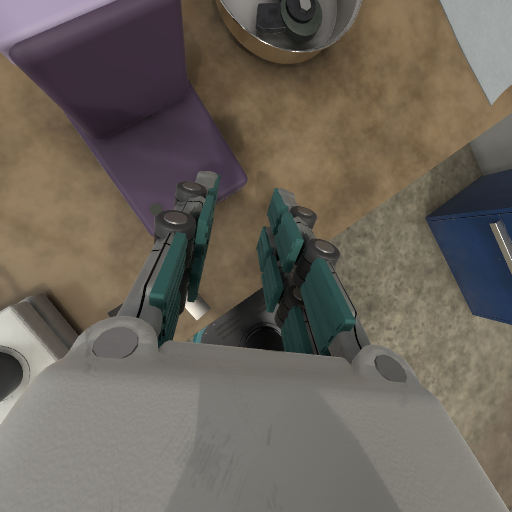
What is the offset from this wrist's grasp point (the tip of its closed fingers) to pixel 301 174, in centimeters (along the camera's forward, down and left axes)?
(12.4, -7.4, -6.0)

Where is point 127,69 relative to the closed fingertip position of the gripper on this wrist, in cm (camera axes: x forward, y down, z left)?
(0.1, -9.7, 6.8)

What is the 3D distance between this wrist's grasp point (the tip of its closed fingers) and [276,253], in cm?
2.6

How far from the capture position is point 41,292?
0.223 m

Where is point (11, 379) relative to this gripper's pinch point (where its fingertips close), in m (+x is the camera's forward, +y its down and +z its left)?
(0.028, 0.104, 0.166)

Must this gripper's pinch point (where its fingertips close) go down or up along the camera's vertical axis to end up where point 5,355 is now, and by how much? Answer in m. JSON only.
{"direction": "down", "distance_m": 0.089}

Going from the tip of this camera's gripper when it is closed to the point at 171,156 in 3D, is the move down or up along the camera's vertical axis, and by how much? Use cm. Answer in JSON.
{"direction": "up", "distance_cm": 7.1}

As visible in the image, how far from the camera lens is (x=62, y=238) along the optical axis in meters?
0.224

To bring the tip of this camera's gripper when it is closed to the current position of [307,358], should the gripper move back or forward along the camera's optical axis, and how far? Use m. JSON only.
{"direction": "back", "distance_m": 0.087}

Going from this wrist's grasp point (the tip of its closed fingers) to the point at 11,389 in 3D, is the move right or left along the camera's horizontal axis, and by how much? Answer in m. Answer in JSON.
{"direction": "left", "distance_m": 0.168}

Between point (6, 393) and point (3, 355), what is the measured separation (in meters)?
0.027

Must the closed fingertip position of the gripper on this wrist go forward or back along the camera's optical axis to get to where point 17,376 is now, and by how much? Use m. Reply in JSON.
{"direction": "forward", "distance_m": 0.034}

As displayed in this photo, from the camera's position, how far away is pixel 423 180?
53.28 inches

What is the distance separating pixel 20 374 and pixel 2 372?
0.052 ft

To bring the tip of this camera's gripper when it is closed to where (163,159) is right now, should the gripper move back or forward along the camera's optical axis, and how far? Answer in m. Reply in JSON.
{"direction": "forward", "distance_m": 0.064}

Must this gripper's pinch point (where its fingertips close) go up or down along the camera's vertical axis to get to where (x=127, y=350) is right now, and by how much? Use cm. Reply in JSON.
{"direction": "down", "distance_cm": 3.4}

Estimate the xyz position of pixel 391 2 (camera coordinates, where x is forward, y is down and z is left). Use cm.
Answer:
(28.6, -29.5, -15.7)

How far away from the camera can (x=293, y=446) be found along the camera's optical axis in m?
0.040

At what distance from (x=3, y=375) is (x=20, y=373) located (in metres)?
0.015

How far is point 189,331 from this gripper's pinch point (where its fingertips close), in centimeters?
15.2
